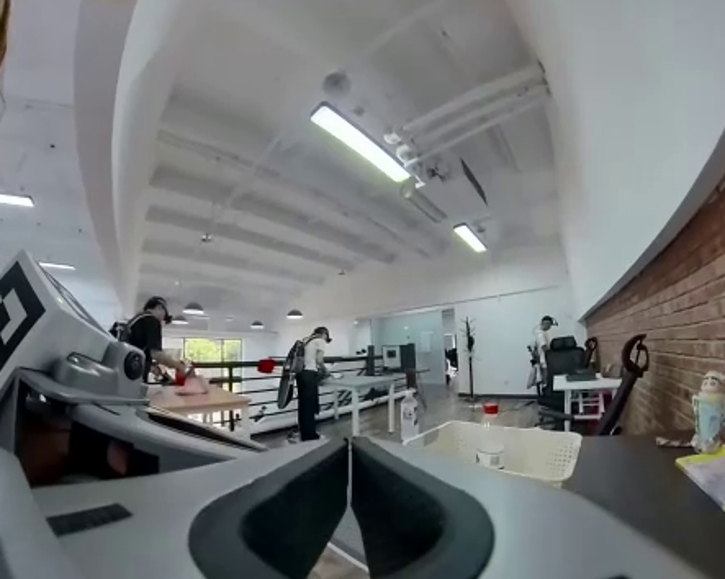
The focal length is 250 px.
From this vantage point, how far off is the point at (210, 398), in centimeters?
About 167.6cm.
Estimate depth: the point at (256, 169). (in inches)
About 109.9in.
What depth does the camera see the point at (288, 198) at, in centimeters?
About 399.5cm.
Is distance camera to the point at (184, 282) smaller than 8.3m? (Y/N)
Y.
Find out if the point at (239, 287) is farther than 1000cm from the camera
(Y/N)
N.
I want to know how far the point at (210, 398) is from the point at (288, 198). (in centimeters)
About 336.0cm.
